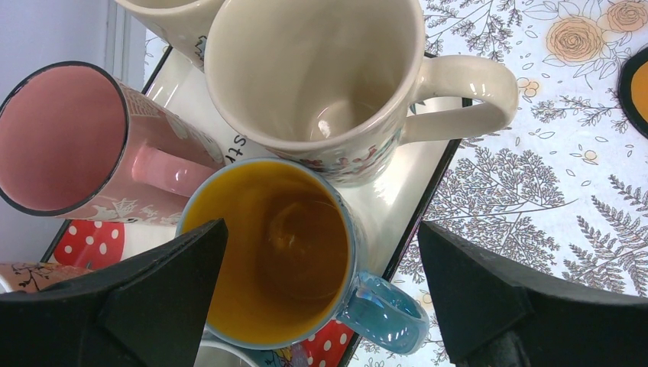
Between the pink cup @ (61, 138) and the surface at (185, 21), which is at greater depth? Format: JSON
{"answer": "pink cup @ (61, 138)"}

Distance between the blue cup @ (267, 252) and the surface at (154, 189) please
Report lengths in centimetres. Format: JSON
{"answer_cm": 9.3}

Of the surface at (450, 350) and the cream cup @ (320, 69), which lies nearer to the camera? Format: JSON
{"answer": "surface at (450, 350)"}

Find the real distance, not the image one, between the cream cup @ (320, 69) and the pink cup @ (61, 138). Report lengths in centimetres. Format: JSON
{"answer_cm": 16.7}

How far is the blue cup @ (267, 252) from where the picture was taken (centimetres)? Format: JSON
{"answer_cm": 24.7}

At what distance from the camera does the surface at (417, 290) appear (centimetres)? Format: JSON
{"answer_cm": 24.0}

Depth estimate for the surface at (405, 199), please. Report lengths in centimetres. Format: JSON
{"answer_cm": 24.9}

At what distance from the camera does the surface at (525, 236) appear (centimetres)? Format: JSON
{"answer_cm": 23.4}

